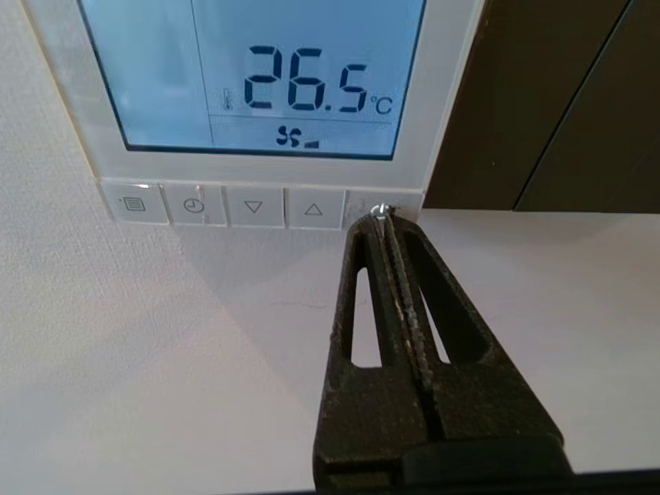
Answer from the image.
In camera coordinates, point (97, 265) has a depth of 0.172 meters.
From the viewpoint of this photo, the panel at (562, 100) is 0.105 meters away.
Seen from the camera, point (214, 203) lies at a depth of 0.122 meters.
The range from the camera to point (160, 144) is 0.105 meters.
